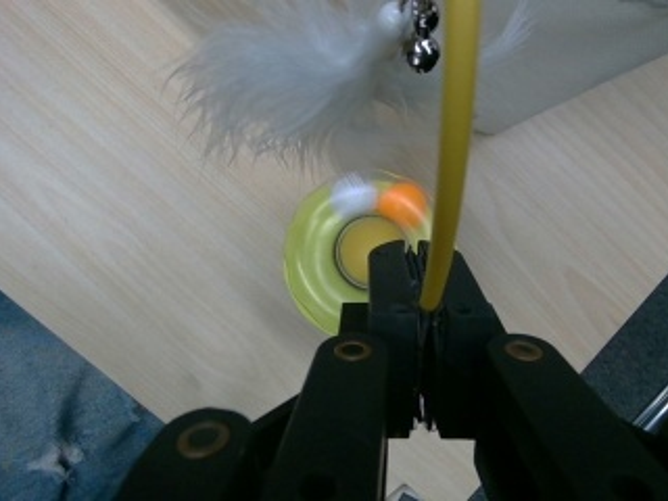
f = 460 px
Operator: Estimate how far from the lens point x=410, y=372 is. Give it in millimeters. Digits only.
Robot: 83
Operator: I'd like the distance from the camera to point x=618, y=42. Give it in millimeters. Digits only.
Robot: 144
Operator: how far is it point x=157, y=228 to point x=410, y=372
Give it in millimeters. Digits only.
Robot: 246
Operator: Need to know how much deeper point x=38, y=449 is than point x=345, y=387. Give it in millimeters. Digits only.
Robot: 246
